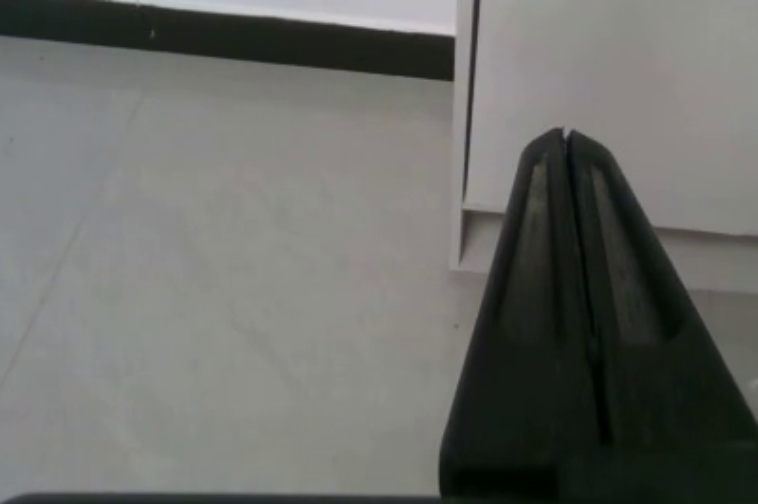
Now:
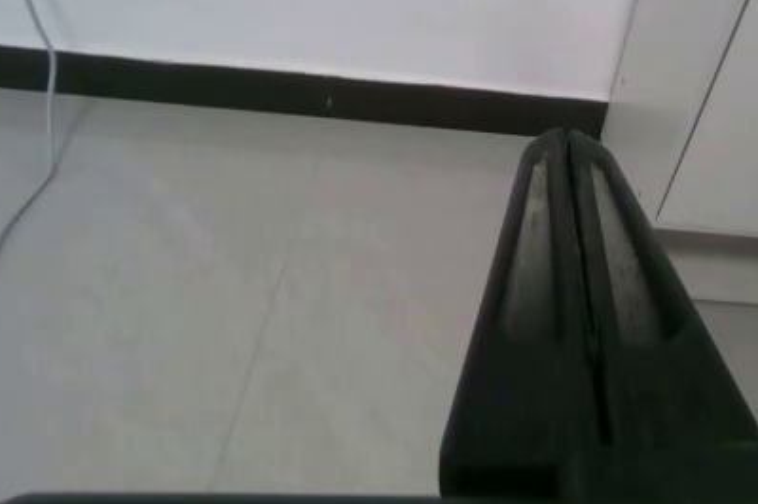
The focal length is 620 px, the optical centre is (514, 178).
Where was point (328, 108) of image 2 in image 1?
[147, 40]
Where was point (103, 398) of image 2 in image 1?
out of view
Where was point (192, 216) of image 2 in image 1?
out of view
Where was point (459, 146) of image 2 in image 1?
[299, 87]
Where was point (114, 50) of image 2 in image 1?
out of view
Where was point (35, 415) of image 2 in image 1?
out of view
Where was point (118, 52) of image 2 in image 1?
out of view
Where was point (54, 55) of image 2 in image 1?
out of view
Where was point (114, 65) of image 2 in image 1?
out of view
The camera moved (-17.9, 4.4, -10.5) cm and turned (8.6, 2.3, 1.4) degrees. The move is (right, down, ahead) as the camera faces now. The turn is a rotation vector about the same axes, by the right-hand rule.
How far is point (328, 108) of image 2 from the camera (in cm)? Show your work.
Match in image 1: (147, 40)
Lens distortion: small
Corrected for the turn = (147, 40) rotated by (-8.6, -2.3, -1.4) degrees = (119, 142)
Shift in x = 119 - 328 = -209 px
Pixels from centre = 119 - 514 = -395 px
Depth = (focal length * move right - pixels from centre * move ahead) / shift = (620 * (-17.9) - (-395) * (-10.5)) / (-209) = (-11098 - 4147.5) / (-209) = -15245.5 / (-209) = 72.9 cm
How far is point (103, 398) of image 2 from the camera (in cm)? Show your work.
Match in image 1: out of view, so can't triangulate
Depth by eye: about 49.9 cm
